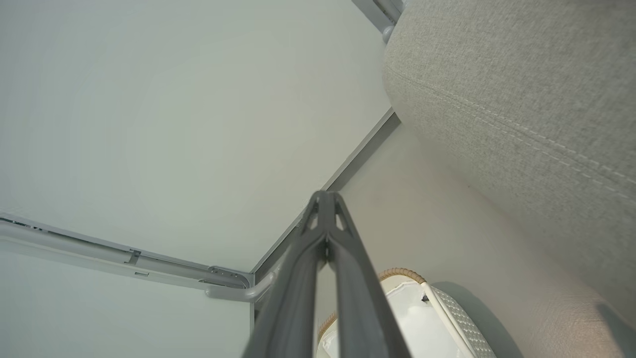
Query: What's the straight distance from the spot at 83,111 over to the spot at 430,317? (in m)
Result: 0.890
Query: How far off is the spot at 525,123 from whoever took this picture? (in m)
Result: 0.168
Query: In the actual world, the spot at 525,123 is how far from the spot at 252,105? (in m)
Result: 0.607
Query: Checking: how far is the spot at 342,48 from my camera right now? (in m)
Result: 0.609
